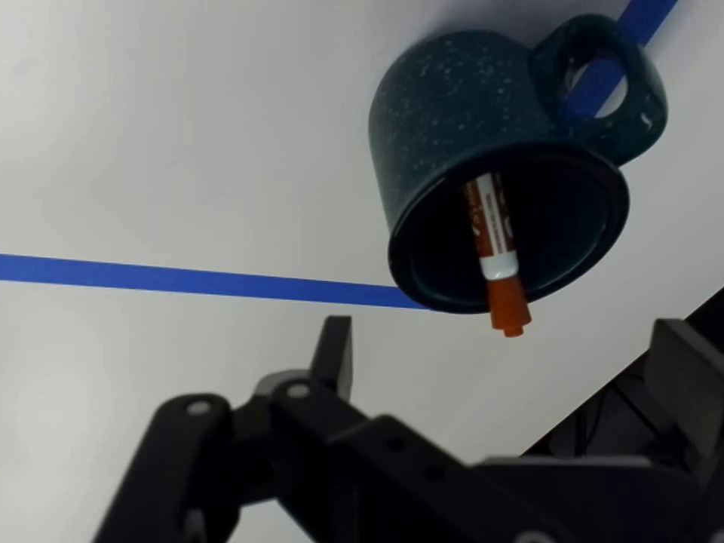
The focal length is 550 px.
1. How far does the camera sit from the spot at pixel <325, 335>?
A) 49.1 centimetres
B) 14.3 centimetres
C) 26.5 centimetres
B)
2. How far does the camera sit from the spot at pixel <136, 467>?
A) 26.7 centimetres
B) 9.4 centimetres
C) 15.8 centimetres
B)
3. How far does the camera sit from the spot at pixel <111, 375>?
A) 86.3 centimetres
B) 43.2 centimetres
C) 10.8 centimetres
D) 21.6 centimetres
B)
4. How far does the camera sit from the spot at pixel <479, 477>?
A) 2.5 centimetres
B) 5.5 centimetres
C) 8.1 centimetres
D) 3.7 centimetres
C)
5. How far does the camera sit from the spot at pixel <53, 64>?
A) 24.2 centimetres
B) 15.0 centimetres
A)
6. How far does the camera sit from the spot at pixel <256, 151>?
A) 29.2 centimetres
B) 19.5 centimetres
A)
